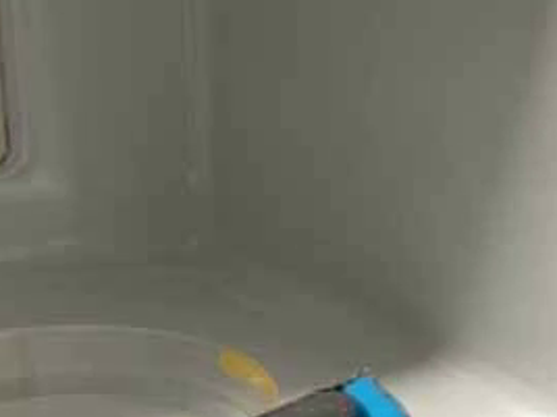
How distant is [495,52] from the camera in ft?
0.784

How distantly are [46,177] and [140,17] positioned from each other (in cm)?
7.4

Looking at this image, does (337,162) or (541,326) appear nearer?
(541,326)

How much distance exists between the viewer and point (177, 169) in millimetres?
403

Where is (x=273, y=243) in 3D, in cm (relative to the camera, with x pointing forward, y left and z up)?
(35.9, 0.2, -1.4)

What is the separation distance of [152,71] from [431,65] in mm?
159

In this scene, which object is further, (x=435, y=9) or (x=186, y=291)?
(x=186, y=291)

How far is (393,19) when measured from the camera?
10.98 inches

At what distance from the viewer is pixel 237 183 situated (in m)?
0.380

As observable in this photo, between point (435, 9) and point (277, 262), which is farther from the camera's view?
point (277, 262)

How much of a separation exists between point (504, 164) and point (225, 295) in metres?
0.130

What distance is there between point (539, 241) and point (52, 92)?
0.217 m

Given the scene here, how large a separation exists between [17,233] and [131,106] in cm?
6.8

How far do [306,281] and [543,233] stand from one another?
0.126 m

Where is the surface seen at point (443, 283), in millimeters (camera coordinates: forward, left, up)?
(264, -47, -21)

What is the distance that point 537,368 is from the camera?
0.231 m

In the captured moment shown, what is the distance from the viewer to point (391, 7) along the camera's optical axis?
11.00 inches

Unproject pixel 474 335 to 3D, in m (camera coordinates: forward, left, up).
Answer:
(0.253, -0.054, -0.035)

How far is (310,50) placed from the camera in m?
0.324

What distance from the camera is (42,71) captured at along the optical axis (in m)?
0.371

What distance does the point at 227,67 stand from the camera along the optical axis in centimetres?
38.1
